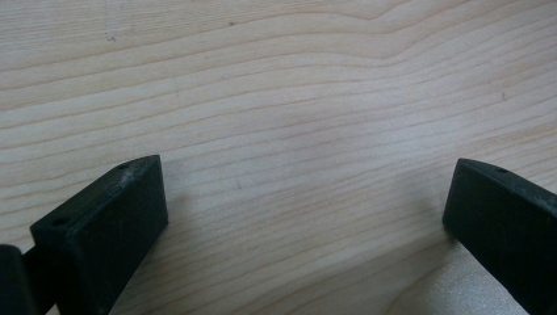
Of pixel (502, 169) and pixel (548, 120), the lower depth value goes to pixel (502, 169).
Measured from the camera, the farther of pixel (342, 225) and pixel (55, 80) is pixel (55, 80).
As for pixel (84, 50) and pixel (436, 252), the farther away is pixel (84, 50).
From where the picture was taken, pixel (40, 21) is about 136 mm away.
